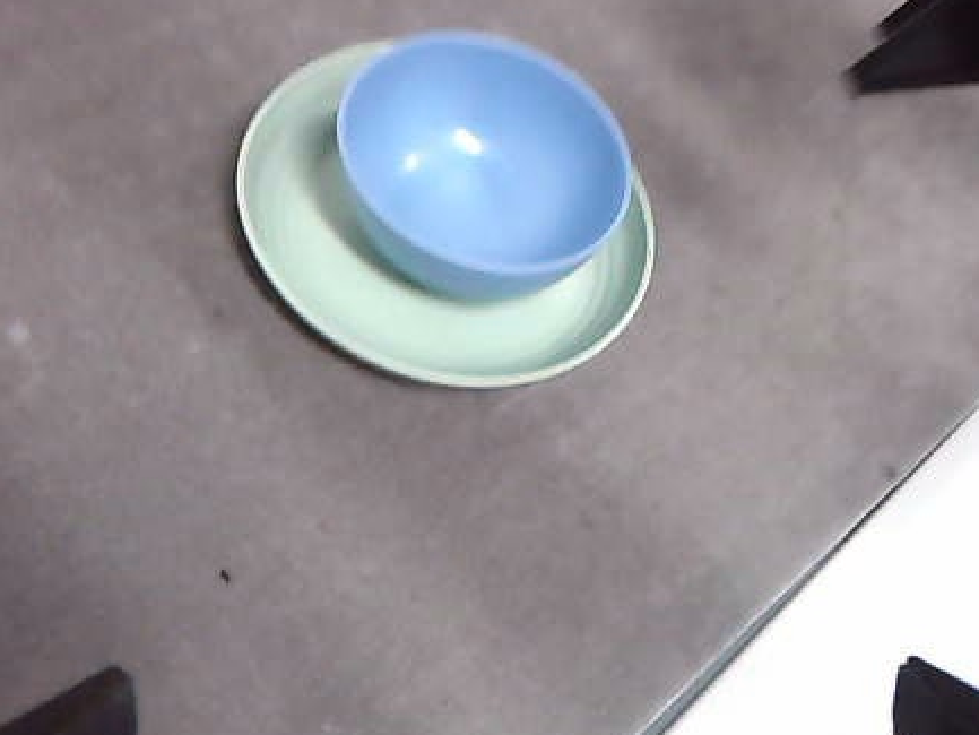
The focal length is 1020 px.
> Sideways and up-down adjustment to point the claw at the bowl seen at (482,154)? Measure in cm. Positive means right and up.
[-2.0, 2.6]
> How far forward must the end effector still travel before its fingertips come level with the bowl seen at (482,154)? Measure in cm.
43.5
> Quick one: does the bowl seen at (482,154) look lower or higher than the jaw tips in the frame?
higher
